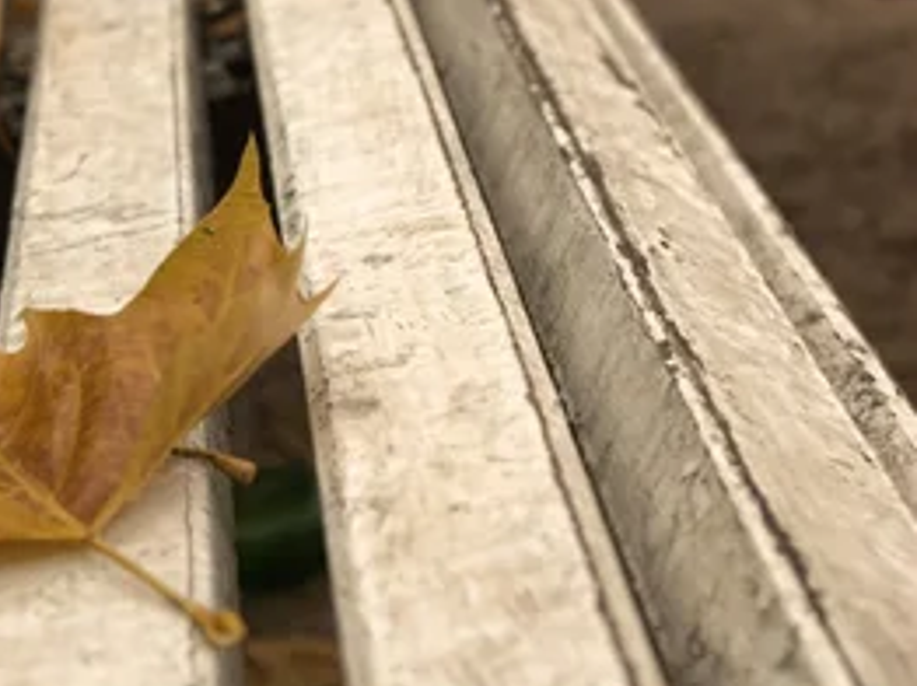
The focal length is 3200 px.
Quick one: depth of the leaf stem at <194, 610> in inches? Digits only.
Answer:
21.9
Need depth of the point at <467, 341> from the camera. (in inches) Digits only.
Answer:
24.6
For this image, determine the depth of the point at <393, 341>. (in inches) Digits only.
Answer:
24.7
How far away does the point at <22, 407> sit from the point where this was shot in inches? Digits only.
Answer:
24.0
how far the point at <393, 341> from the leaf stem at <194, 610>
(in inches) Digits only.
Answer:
3.6
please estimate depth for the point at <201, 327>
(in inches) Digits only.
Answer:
23.7
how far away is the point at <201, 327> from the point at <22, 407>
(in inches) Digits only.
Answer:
1.5
